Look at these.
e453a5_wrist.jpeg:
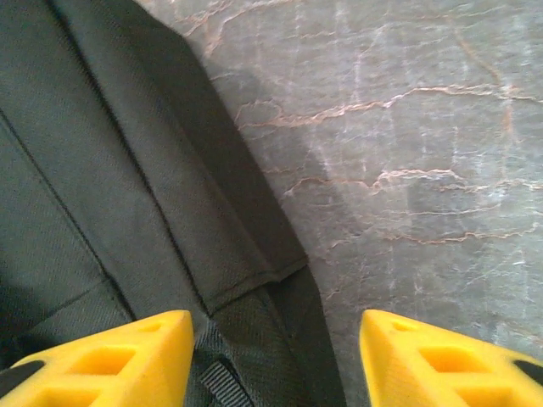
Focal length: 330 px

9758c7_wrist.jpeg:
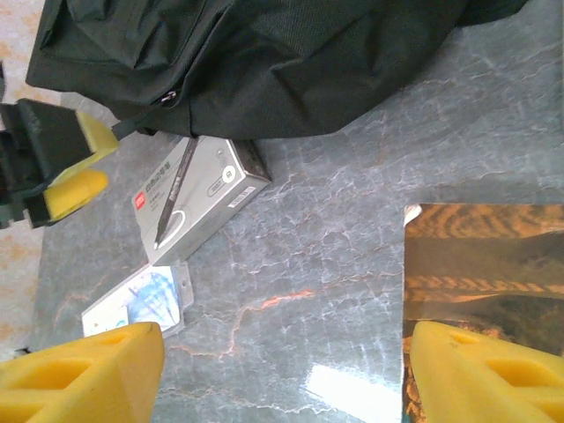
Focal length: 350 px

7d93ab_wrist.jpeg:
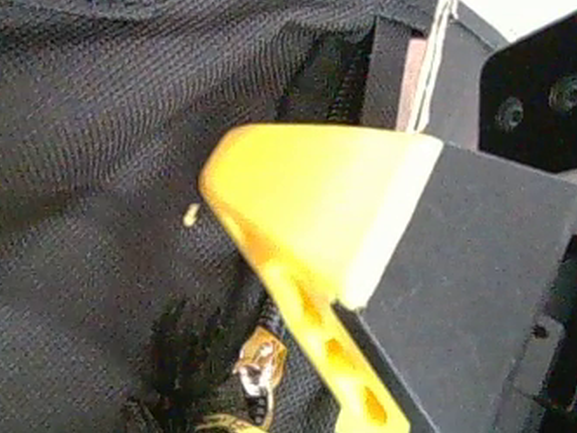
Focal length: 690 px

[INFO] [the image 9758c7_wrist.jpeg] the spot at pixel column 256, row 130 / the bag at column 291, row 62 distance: 7 centimeters.
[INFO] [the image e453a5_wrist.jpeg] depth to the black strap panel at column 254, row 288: 10 centimeters.
